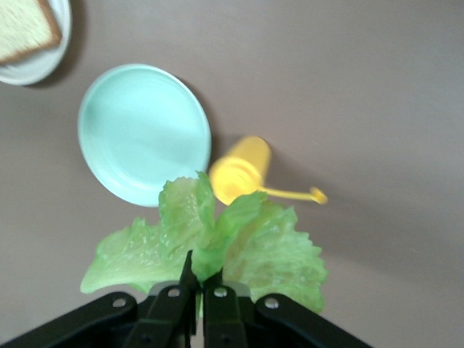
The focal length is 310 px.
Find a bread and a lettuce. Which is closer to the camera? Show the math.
Bread: pixel (12, 22), depth ≈ 43.9 cm
Lettuce: pixel (252, 241), depth ≈ 13.9 cm
Comparison: 13.9 < 43.9
Answer: lettuce
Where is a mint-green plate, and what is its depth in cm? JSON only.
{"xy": [143, 131], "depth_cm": 45.3}
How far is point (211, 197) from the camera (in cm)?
13.6
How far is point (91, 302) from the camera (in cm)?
10.9
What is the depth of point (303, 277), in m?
0.14
